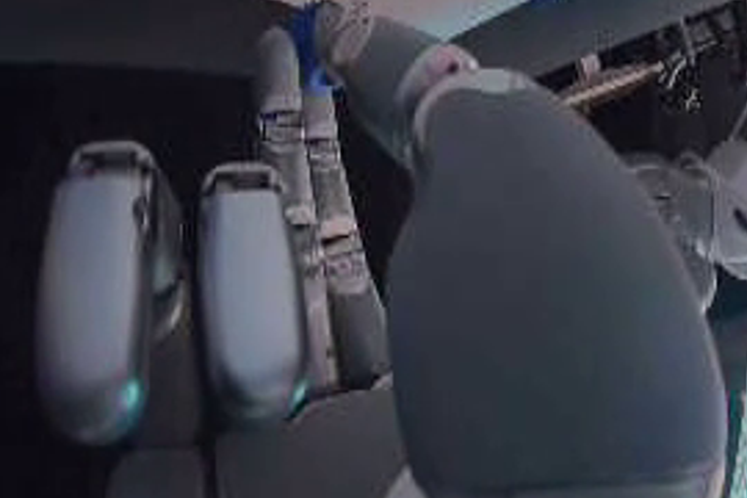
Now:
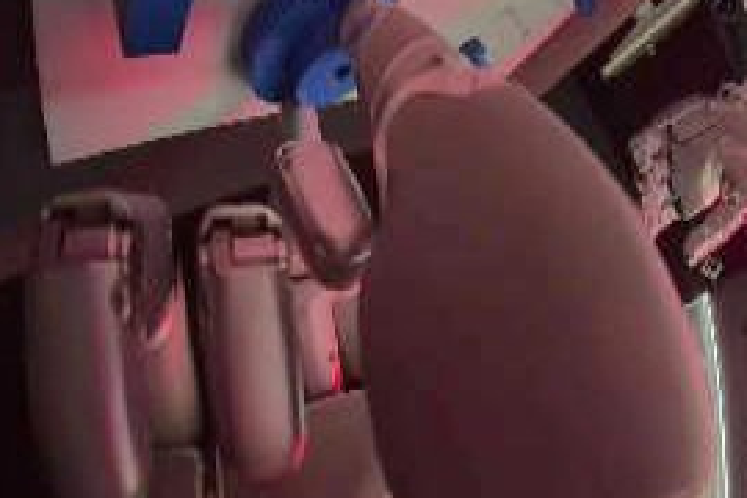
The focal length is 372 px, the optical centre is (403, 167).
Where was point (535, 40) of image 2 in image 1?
[464, 18]
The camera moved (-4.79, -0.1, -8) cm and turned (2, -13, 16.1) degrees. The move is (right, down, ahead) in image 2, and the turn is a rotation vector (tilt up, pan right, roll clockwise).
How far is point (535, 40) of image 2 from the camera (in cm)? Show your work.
In image 1: (464, 18)
Lens distortion: too large to triangulate
Depth: about 35.0 cm
